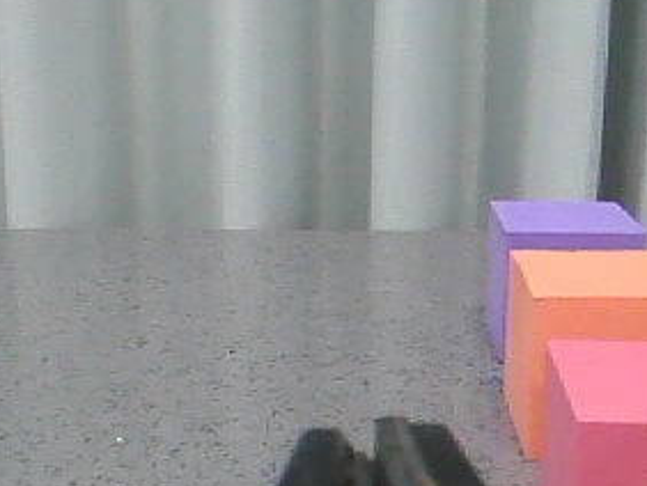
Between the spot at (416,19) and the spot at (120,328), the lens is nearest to the spot at (120,328).
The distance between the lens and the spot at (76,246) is 27 in.
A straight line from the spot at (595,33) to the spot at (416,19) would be 4 in long.
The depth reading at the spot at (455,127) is 28 in.
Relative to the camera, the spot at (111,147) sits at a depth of 29 in.
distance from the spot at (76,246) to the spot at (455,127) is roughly 10 in
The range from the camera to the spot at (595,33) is 27 in.
